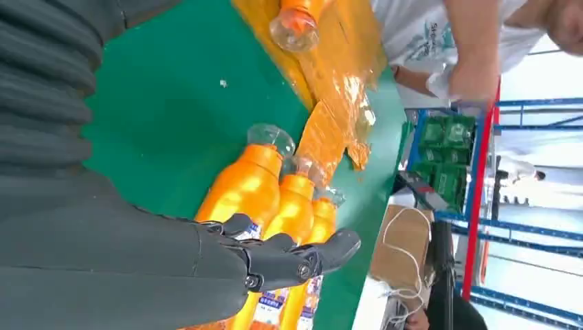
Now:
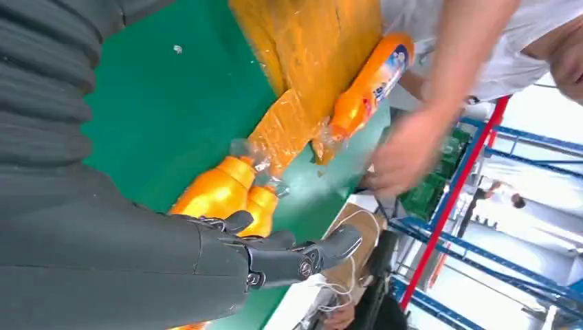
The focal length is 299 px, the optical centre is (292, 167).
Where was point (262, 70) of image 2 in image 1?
[292, 89]
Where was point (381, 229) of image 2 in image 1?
[431, 222]
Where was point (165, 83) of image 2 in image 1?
[219, 116]
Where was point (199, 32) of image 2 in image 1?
[238, 64]
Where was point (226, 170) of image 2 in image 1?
[287, 187]
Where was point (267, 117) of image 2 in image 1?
[305, 132]
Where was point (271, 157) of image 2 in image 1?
[318, 171]
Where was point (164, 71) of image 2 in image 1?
[217, 105]
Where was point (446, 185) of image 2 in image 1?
[467, 173]
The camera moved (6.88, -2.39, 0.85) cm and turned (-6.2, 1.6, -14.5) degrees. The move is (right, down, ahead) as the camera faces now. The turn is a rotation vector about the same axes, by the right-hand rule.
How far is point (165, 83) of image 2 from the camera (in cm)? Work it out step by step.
In image 1: (219, 116)
Lens distortion: small
Without the rotation = (219, 116) rotated by (6.2, -1.6, 14.5) degrees = (228, 63)
Disparity in x = 228 - 165 = 63 px
Pixels from centre = 228 - 292 = -64 px
Depth = (focal length · move right - pixels from centre · move ahead) / disparity = (299 · 6.88 - (-64) · 0.85) / 63 = (2057.12 - (-54.4)) / 63 = 2111.52 / 63 = 33.5 cm
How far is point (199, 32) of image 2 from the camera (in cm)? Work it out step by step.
In image 1: (238, 64)
Lens distortion: small
Without the rotation = (238, 64) rotated by (6.2, -1.6, 14.5) degrees = (260, 14)
Disparity in x = 260 - 199 = 61 px
Pixels from centre = 260 - 292 = -32 px
Depth = (focal length · move right - pixels from centre · move ahead) / disparity = (299 · 6.88 - (-32) · 0.85) / 61 = (2057.12 - (-27.2)) / 61 = 2084.32 / 61 = 34.2 cm
